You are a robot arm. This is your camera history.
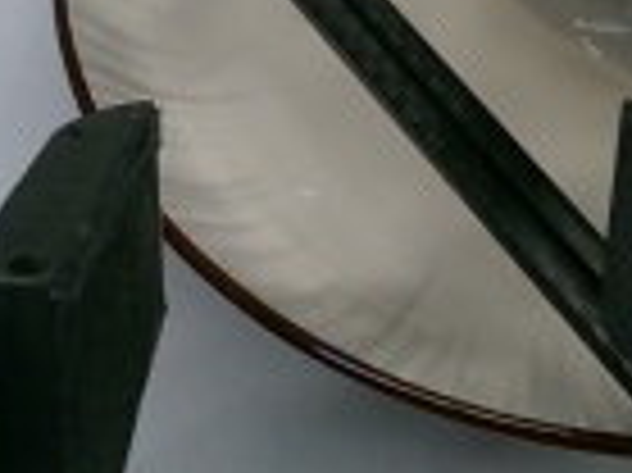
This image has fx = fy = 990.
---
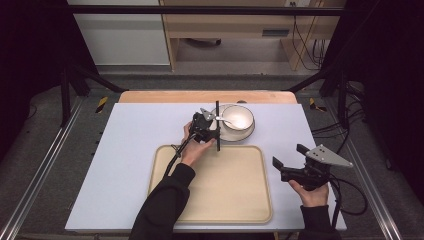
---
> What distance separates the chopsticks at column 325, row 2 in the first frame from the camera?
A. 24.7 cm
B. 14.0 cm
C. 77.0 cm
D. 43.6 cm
B. 14.0 cm
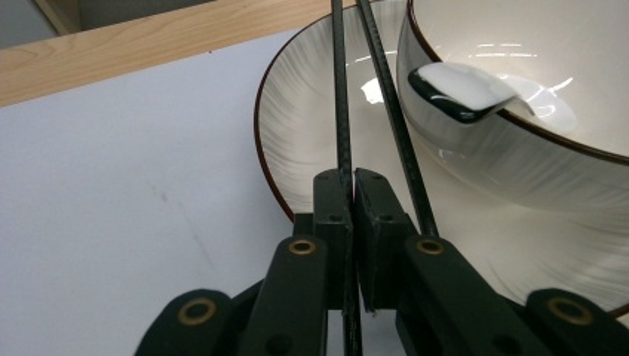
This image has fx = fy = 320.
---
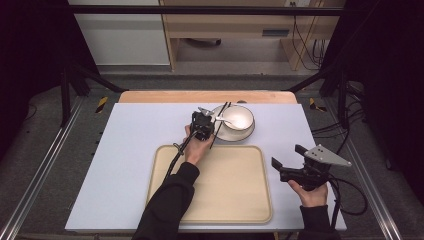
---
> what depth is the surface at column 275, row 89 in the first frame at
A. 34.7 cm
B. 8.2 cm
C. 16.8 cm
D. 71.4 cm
C. 16.8 cm
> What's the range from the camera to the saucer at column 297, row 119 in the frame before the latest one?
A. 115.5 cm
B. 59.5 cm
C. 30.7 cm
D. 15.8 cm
D. 15.8 cm
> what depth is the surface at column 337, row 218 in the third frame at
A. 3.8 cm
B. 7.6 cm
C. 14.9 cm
B. 7.6 cm
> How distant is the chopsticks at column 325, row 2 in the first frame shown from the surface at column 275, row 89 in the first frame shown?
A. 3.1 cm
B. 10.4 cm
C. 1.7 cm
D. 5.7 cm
A. 3.1 cm
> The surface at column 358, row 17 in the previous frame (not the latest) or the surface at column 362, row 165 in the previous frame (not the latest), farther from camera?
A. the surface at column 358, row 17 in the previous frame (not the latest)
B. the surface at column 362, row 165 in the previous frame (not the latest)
A. the surface at column 358, row 17 in the previous frame (not the latest)
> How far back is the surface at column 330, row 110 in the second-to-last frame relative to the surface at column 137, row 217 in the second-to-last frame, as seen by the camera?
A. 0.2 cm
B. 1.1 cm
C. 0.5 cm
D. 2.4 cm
D. 2.4 cm
